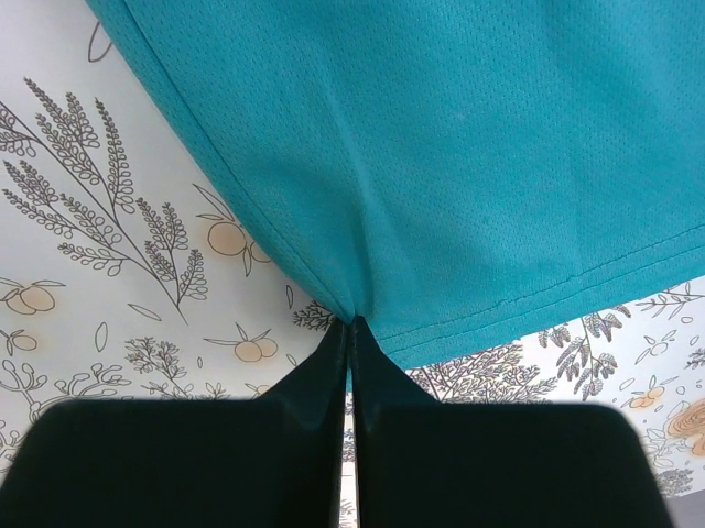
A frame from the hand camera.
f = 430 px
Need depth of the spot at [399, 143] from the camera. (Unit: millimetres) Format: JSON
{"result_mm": 114}
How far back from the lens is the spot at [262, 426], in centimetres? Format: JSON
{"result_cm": 3.3}
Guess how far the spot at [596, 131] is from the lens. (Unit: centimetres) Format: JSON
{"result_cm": 11.8}
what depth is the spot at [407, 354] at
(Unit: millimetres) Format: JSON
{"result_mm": 160}
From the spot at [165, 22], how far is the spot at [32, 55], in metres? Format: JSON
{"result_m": 0.029}
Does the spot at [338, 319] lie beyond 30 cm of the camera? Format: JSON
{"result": false}
